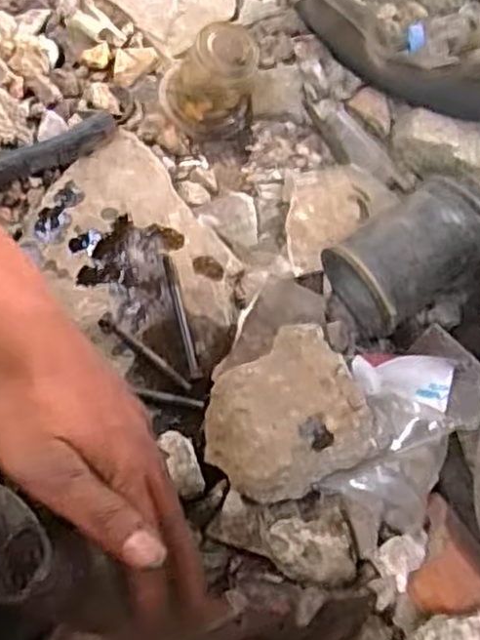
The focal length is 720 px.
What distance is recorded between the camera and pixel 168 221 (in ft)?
1.92

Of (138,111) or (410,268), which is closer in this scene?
(410,268)

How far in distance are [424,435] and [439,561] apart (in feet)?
0.27

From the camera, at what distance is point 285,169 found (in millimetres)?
633

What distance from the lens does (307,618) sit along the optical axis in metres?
0.45

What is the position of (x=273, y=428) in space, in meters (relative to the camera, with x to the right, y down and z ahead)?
(0.023, 0.073, 0.514)

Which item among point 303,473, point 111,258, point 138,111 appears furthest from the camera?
point 138,111

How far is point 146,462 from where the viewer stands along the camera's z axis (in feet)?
1.17

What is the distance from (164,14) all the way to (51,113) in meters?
0.16

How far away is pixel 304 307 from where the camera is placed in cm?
57.0

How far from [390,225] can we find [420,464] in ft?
0.56

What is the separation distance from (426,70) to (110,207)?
297 millimetres

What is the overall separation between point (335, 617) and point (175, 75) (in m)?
0.46

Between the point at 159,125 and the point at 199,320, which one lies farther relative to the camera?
the point at 159,125

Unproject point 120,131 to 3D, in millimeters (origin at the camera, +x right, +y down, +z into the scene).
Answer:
(-106, -167, 621)

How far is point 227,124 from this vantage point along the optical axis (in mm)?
641

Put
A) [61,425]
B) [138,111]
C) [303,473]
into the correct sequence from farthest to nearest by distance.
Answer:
[138,111] → [303,473] → [61,425]

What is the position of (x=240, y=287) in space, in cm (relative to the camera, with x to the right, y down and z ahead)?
(0.0, -2.7, 57.9)

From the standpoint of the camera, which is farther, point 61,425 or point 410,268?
point 410,268

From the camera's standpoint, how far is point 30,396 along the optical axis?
31.9 cm

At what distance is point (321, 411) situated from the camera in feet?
1.68

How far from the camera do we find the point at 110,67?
0.65m

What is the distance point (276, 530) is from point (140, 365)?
150 mm
